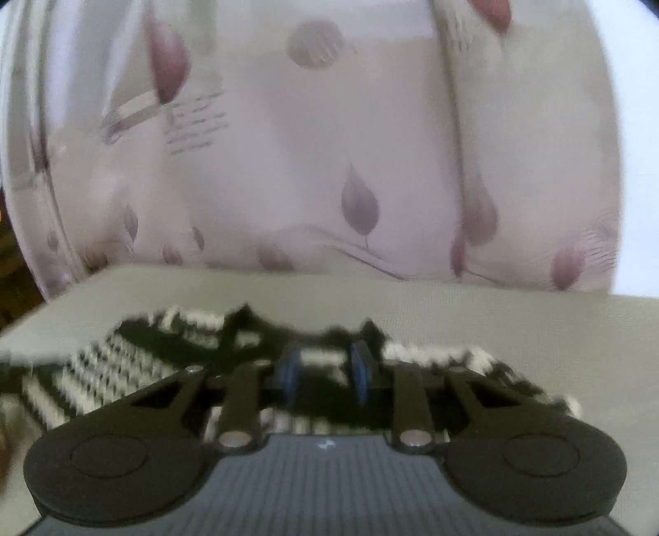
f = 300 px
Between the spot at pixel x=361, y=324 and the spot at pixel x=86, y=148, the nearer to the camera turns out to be the spot at pixel x=361, y=324.
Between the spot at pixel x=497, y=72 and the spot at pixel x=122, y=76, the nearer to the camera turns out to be the spot at pixel x=497, y=72.
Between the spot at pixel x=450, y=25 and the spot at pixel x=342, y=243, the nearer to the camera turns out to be the spot at pixel x=450, y=25.
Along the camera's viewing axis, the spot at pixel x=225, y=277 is 467 mm out.
